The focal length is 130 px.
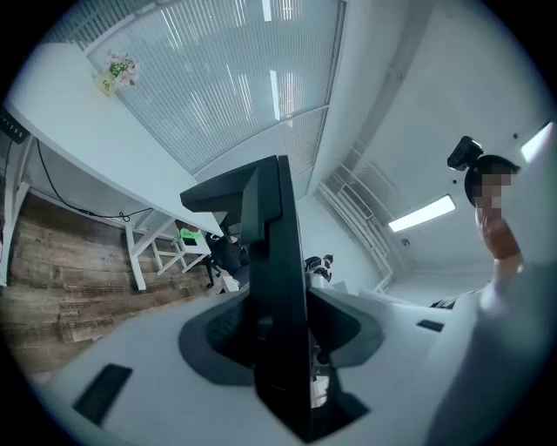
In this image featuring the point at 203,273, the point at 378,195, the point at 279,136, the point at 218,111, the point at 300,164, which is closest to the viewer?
the point at 218,111

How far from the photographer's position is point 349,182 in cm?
294.9

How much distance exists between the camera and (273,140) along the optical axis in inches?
46.82

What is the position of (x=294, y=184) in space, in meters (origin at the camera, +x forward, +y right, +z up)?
(2.359, 0.264, 0.732)

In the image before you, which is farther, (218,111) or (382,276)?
(382,276)

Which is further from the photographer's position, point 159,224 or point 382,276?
point 382,276

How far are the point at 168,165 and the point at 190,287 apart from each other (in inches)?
47.05

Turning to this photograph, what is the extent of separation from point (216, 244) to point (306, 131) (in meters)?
1.678

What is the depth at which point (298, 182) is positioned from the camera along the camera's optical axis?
2398mm

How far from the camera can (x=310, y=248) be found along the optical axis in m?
3.053

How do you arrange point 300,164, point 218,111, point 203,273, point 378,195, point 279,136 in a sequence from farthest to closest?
point 378,195 > point 300,164 > point 203,273 > point 279,136 > point 218,111

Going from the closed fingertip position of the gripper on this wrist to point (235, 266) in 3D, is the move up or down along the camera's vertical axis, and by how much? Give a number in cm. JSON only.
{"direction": "down", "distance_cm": 41.9}

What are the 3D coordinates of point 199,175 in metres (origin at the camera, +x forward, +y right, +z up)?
(0.984, -0.690, 0.414)

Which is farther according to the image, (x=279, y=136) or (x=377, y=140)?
(x=377, y=140)

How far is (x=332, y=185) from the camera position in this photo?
3282 millimetres

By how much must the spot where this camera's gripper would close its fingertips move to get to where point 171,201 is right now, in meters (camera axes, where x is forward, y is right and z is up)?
(0.322, -0.445, 0.142)

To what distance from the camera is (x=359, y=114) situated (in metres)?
1.491

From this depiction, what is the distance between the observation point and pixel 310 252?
3037 mm

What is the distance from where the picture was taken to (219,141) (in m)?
0.873

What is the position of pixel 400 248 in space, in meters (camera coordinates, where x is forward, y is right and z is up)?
(2.579, 3.021, -0.628)

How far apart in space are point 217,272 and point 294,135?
2.128 m

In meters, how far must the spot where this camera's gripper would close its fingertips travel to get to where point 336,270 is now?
3.366

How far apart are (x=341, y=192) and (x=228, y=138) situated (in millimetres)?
2610

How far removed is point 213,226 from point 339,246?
10.086 feet

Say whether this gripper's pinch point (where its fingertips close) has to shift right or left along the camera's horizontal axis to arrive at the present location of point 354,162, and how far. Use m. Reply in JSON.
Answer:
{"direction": "right", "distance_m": 1.629}

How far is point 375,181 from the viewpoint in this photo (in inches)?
93.30

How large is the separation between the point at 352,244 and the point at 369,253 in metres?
0.604
